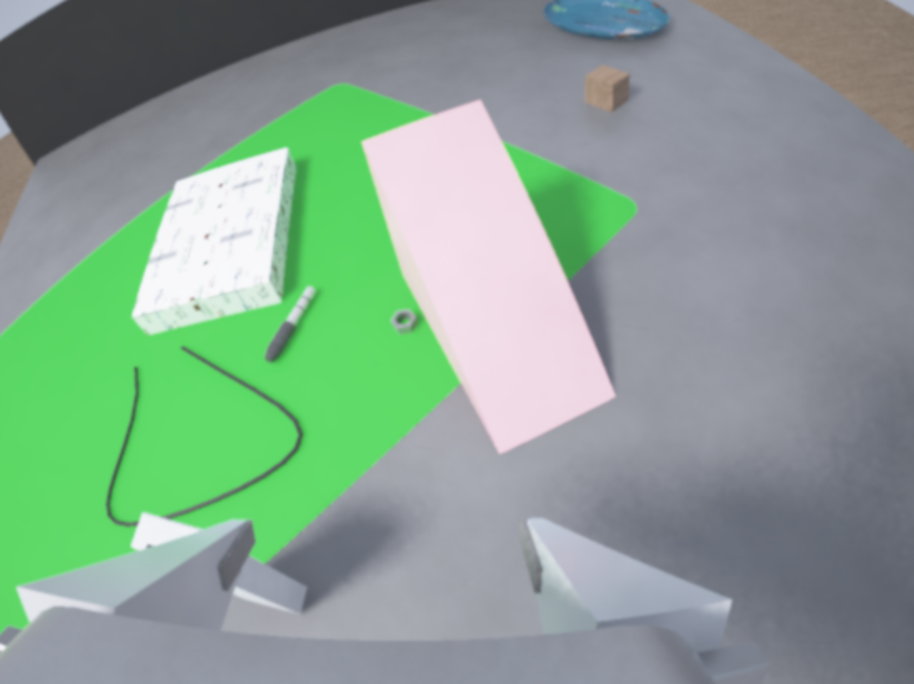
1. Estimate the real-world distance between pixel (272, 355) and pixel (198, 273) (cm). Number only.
9.1
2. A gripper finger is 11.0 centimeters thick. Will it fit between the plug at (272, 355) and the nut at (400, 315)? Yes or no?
no
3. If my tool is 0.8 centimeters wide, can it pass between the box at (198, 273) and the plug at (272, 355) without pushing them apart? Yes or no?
yes
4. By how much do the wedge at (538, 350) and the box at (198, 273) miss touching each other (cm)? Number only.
8.2
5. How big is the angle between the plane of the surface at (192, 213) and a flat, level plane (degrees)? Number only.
0
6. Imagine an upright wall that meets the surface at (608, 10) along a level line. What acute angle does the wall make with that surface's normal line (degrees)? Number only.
1
